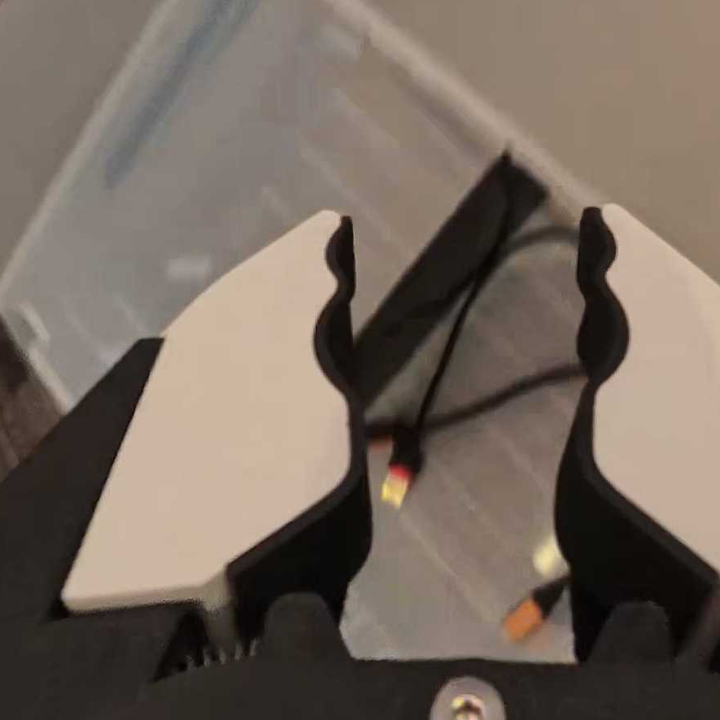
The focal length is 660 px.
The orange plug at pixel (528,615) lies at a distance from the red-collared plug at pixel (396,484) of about 8.6 cm.
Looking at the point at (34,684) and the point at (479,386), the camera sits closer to the point at (34,684).
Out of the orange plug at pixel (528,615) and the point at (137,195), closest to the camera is the orange plug at pixel (528,615).
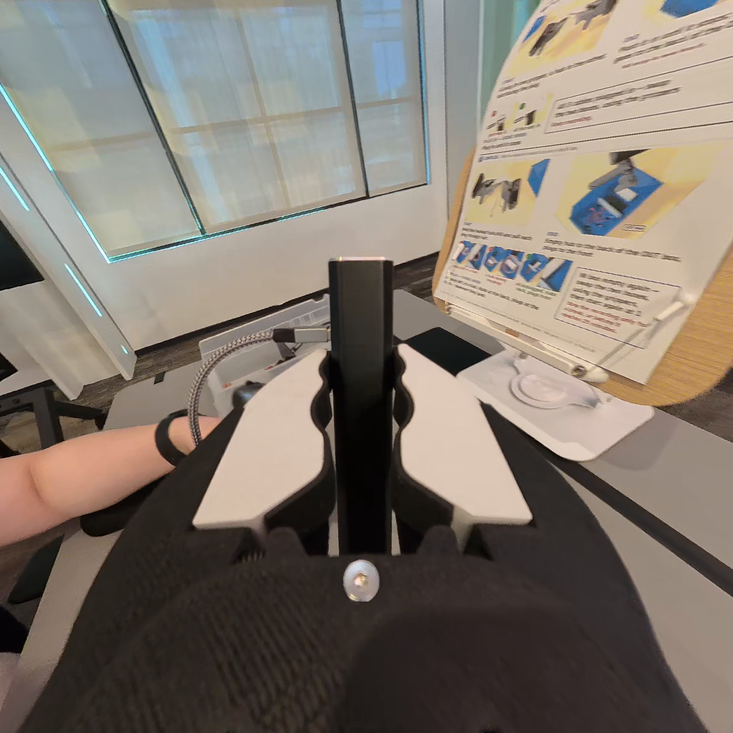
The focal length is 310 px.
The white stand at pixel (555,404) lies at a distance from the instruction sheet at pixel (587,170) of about 28.7 cm.
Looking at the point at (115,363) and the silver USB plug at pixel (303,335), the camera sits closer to the silver USB plug at pixel (303,335).
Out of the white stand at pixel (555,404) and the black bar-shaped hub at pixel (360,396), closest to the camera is the black bar-shaped hub.
